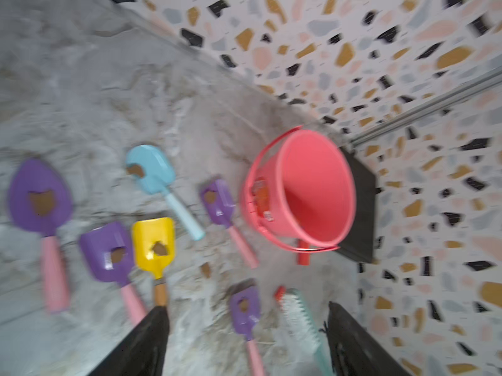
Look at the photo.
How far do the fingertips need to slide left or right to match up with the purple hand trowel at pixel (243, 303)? 0.8 cm left
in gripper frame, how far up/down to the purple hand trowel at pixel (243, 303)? 30.6 cm down
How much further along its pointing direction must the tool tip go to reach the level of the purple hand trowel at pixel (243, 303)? 24.3 cm
